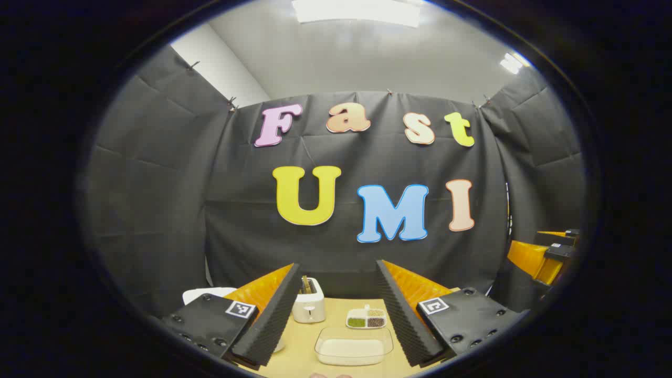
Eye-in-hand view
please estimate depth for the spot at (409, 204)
About 76.6 centimeters.

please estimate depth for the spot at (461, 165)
About 73.5 centimeters.

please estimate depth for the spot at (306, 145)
About 86.7 centimeters.

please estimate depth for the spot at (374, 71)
About 151.5 centimeters.

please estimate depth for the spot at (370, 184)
About 80.8 centimeters.

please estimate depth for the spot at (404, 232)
About 74.9 centimeters.

